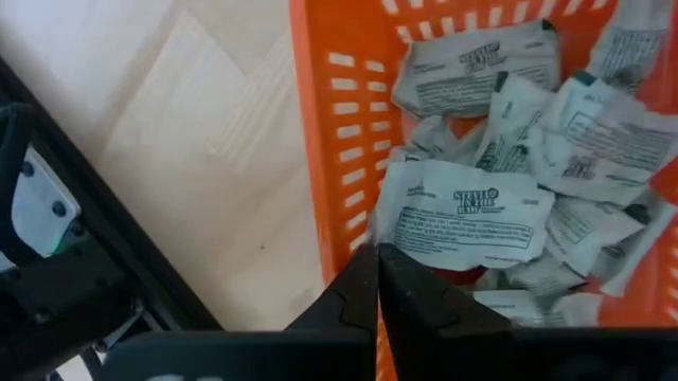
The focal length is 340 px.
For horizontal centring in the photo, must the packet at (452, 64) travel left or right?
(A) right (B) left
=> (B)
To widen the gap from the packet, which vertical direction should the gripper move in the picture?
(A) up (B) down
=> (B)
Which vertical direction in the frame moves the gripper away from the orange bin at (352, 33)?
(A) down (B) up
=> (A)
